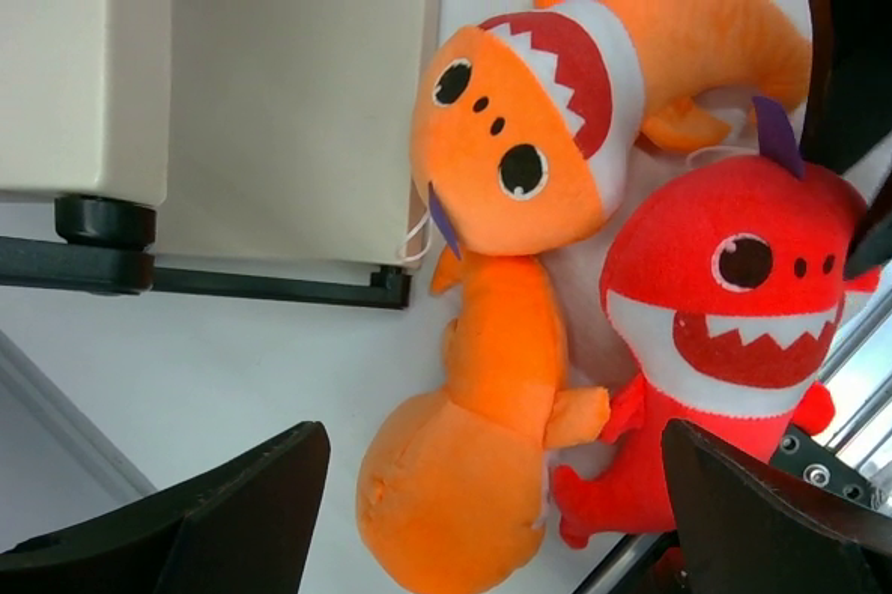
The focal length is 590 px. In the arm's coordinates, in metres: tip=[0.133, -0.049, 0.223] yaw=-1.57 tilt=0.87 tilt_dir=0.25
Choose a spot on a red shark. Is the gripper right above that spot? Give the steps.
Red shark: pixel (724, 286)
Where the gripper would land: (582, 390)
Offset right in the picture ~ 0.063 m
Offset up in the picture ~ 0.046 m
Picture right, in the arm's axes = (cos(yaw), sin(yaw)) = (cos(-1.57), sin(-1.57)) = (0.001, -1.000)
Picture up, in the arm's axes = (-sin(yaw), cos(yaw)) = (1.000, 0.001)
Move = offset right * picture right + offset up * picture up = 0.063 * (0.001, -1.000) + 0.046 * (1.000, 0.001) = (0.046, -0.063) m
Target = tip + move = (0.133, -0.049) + (0.046, -0.063) = (0.179, -0.112) m
Distance to move = sqrt(0.046**2 + (-0.063)**2) = 0.078 m
Lined up (within 0.02 m)? 0.078 >= 0.02, so no
